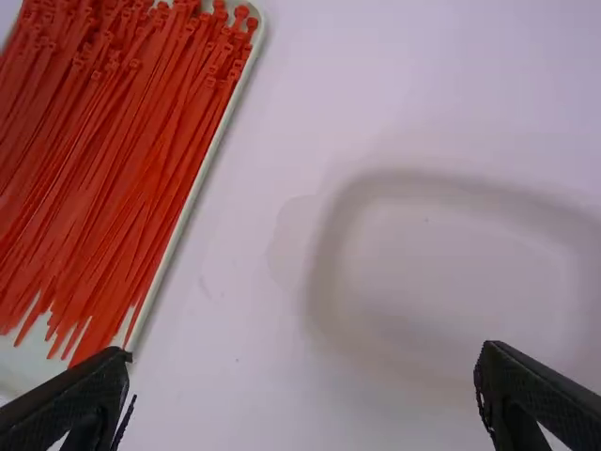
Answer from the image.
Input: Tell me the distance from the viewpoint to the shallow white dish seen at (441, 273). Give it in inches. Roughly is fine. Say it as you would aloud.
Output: ten inches
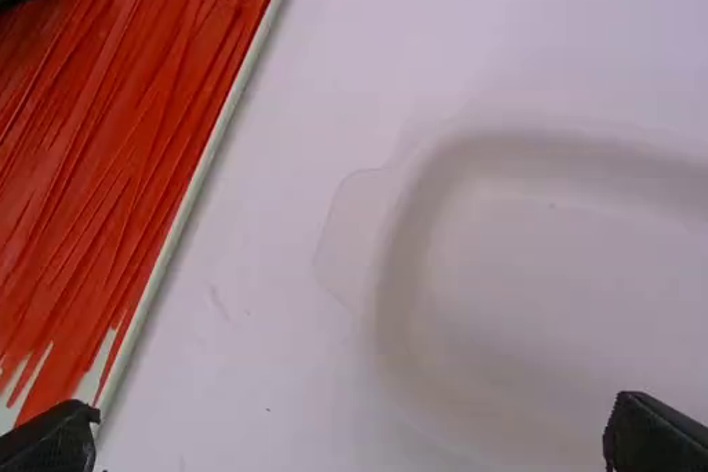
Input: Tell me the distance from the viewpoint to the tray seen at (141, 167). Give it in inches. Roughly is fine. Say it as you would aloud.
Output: twelve inches
